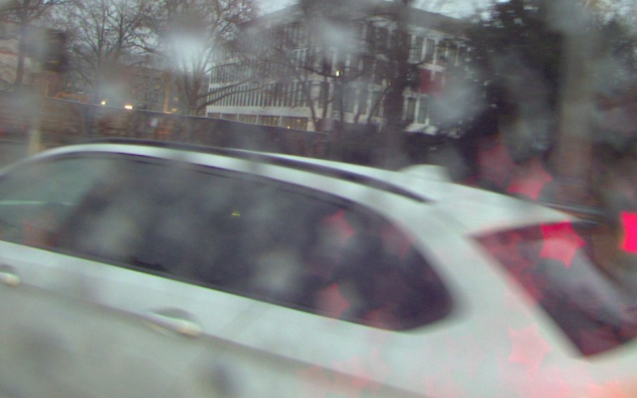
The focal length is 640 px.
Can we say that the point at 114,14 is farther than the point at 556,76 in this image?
Yes

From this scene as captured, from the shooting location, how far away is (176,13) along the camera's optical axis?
60.5 m

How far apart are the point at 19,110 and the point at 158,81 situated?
8.61 metres

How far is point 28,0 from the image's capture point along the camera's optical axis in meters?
33.0

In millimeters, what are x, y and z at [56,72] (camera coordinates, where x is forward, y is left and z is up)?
(11661, 4722, 2216)

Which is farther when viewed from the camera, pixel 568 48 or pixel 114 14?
pixel 114 14

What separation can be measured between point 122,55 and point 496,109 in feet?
144

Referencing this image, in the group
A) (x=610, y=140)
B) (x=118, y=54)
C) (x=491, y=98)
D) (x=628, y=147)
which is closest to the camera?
(x=610, y=140)

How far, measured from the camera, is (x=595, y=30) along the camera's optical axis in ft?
21.4

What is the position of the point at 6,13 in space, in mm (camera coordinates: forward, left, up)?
(32695, 15814, 9118)

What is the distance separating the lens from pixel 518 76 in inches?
1079

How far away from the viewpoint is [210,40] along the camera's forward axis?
6701 cm

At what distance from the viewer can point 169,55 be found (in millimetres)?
36482

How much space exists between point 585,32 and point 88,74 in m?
71.7

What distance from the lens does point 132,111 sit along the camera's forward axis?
36.0 metres

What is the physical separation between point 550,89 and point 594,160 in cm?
340

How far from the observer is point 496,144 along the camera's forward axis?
24.0m

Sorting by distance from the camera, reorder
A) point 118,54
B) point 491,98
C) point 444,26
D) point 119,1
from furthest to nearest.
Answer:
point 118,54, point 119,1, point 491,98, point 444,26

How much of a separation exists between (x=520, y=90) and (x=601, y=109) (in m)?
4.14

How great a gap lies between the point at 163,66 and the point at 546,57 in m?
23.4

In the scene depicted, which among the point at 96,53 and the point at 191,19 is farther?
the point at 96,53

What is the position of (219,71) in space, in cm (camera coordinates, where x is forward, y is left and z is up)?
(6197, 957, 1199)

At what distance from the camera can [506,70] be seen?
2468 centimetres
